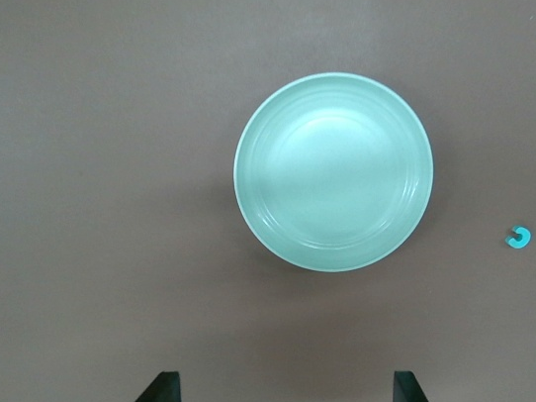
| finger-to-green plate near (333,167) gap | 27.1cm. |
